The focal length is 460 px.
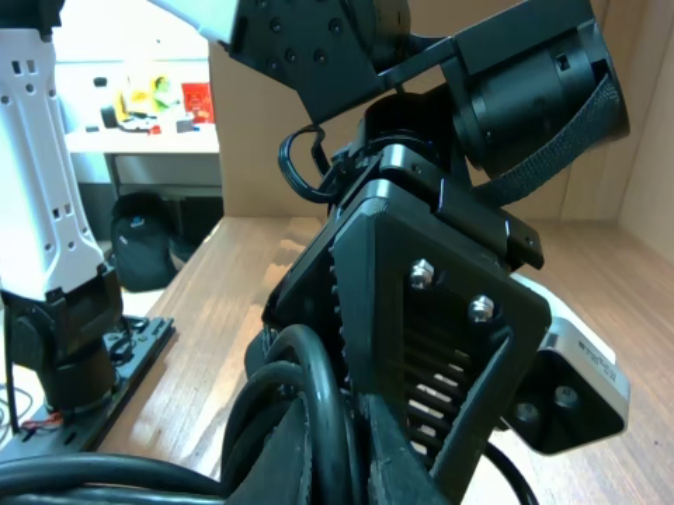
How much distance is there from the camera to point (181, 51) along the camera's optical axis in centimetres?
226.1

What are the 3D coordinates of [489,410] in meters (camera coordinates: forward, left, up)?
(0.120, -0.041, -0.042)

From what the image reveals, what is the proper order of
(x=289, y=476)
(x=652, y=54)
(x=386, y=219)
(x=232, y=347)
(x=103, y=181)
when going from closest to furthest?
(x=289, y=476) → (x=386, y=219) → (x=232, y=347) → (x=652, y=54) → (x=103, y=181)

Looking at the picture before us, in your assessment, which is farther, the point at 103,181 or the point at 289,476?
the point at 103,181

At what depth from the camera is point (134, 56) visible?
228.5cm

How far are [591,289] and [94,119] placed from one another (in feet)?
7.708

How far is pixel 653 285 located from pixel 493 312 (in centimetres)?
68.5

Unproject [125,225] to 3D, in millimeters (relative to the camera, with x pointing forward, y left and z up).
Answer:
(2123, 980, 127)

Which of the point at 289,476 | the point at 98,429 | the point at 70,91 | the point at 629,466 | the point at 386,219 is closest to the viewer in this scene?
the point at 289,476

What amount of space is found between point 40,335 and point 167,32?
2.266 meters

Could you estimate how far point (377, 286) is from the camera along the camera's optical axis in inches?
4.55

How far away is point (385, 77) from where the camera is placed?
18.3 centimetres

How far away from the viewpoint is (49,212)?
348 millimetres

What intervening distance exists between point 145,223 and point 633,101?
76.50 inches

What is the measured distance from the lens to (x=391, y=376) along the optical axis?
11.2cm

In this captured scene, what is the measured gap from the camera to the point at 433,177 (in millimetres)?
143

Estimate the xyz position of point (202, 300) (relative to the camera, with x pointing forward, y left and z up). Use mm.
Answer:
(659, 193, -70)

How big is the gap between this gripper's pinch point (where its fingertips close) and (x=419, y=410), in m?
0.036

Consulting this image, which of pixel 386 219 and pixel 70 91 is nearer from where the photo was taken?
pixel 386 219

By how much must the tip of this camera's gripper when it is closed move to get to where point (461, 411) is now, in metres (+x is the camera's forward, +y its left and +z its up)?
(0.027, -0.032, -0.008)

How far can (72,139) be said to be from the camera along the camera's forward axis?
6.939ft

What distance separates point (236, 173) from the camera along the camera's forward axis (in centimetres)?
90.8

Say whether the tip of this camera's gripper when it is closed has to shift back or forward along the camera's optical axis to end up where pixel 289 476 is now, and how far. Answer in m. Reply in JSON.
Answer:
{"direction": "back", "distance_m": 0.033}

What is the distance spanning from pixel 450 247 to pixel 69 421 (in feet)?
1.433

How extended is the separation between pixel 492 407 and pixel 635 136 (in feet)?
2.851

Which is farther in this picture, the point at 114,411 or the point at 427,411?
the point at 114,411

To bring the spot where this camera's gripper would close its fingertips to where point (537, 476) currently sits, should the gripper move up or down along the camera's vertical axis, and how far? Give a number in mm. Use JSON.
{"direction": "down", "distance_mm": 160}
